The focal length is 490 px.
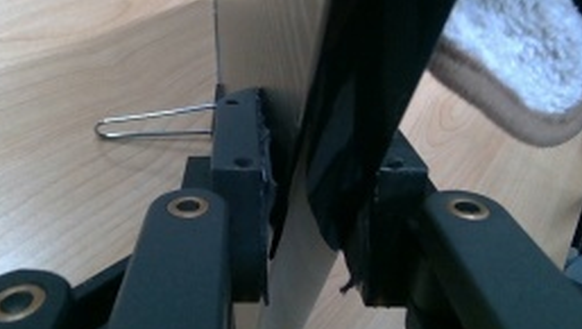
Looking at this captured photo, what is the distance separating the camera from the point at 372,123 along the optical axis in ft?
0.228

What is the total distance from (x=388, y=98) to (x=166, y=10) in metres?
0.325

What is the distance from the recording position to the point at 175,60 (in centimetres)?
32.9

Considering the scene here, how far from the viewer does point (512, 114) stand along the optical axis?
0.388 ft

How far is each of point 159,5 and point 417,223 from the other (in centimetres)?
32.5

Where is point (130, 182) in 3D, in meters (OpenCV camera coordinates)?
(-0.088, 0.010, 0.263)

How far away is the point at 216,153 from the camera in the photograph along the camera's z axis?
85 millimetres

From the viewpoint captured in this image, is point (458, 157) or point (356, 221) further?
point (458, 157)

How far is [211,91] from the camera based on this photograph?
0.327m

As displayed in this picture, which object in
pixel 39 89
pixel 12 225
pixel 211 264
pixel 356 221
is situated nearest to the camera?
pixel 211 264

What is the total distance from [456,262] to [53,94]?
0.264 meters

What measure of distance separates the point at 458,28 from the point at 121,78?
23.7cm

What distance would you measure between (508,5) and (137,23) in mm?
274

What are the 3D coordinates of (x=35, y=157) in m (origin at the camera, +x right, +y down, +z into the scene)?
(-0.133, -0.003, 0.245)

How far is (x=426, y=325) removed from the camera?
79 millimetres

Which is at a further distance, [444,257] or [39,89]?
[39,89]

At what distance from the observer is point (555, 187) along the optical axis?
0.443 m

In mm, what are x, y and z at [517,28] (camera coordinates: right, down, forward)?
(53, -32, 119)

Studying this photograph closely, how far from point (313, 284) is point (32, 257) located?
0.173 meters

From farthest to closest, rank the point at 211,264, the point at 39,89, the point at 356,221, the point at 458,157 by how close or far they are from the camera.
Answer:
the point at 458,157 > the point at 39,89 > the point at 356,221 > the point at 211,264

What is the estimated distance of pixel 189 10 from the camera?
0.365 meters

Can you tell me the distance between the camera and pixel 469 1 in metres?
0.116

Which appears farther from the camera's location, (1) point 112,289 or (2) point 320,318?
(2) point 320,318
